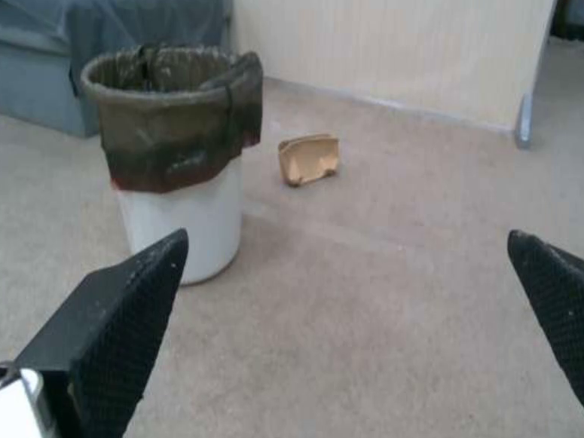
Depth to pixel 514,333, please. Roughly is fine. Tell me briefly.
Approximately 576mm.
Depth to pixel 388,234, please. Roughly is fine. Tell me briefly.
Approximately 778mm.
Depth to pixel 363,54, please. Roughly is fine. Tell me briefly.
Approximately 1483mm.
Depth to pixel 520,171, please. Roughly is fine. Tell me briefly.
Approximately 1076mm.
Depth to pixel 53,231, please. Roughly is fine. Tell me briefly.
Approximately 716mm.
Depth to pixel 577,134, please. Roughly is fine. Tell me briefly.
Approximately 1383mm.
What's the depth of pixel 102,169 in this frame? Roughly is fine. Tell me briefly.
936mm or so.
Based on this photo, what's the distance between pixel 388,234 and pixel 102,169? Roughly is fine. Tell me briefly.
700mm
